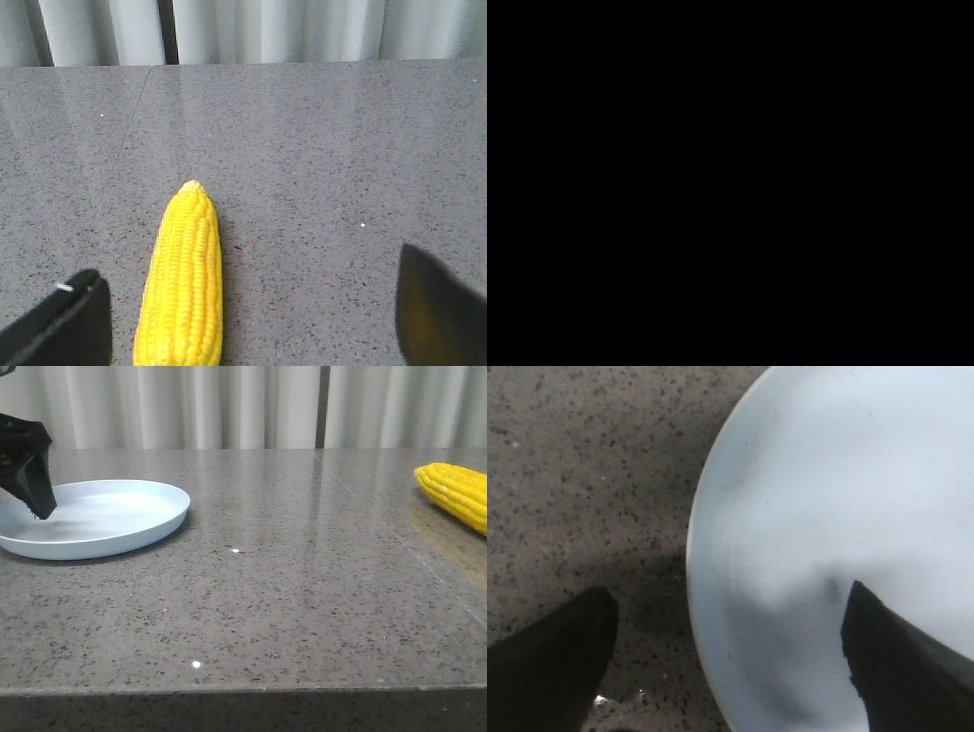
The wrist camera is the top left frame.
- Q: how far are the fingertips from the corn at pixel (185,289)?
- ~195 millimeters.
